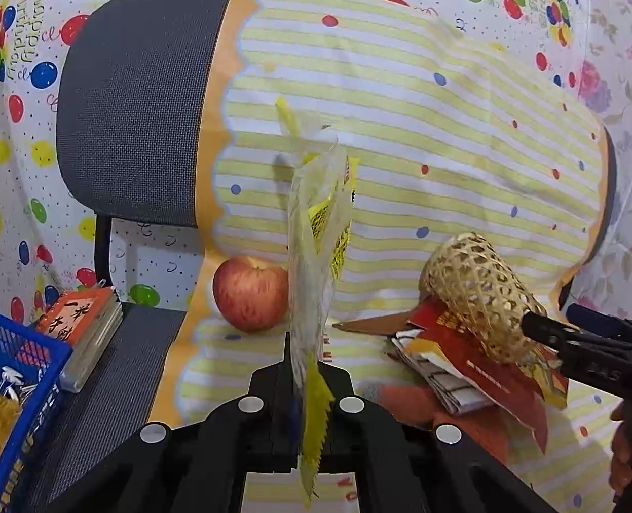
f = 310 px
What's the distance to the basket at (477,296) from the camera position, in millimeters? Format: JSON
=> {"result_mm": 261}
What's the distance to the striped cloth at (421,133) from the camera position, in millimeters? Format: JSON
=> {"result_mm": 268}
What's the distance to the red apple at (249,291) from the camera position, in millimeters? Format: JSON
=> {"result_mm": 269}
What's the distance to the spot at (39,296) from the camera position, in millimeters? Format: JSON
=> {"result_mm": 376}
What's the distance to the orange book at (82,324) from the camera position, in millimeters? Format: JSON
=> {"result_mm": 203}
